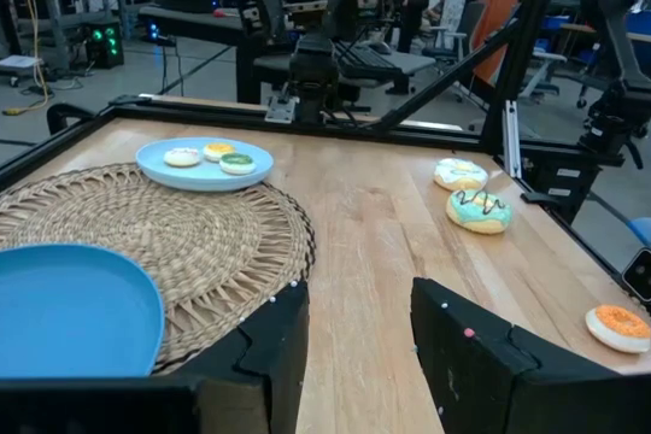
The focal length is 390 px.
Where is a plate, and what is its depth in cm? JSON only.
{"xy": [203, 176], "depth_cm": 52.4}
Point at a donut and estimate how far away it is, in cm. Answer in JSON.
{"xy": [619, 327], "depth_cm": 33.8}
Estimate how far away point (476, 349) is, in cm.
6.9
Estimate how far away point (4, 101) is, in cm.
302.3
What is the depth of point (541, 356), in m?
0.06
